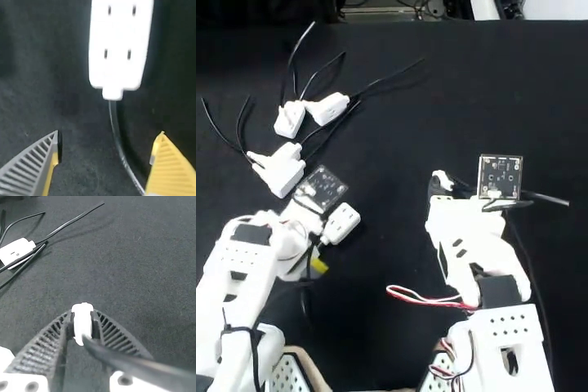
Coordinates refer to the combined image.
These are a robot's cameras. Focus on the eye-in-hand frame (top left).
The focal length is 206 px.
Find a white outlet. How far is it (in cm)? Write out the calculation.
Location: (121, 45)
Edge pixels: (88, 47), (147, 50)
Apparent span = sqrt((147 - 88)^2 + (50 - 47)^2) = 59 px
Physical span: about 3.1 cm
Distance from the camera = focal length * physical span / apparent span = 206 * 3.1 / 59 = 10.8 cm
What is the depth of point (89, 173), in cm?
14.4
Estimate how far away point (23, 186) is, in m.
0.084
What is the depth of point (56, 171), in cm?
14.7
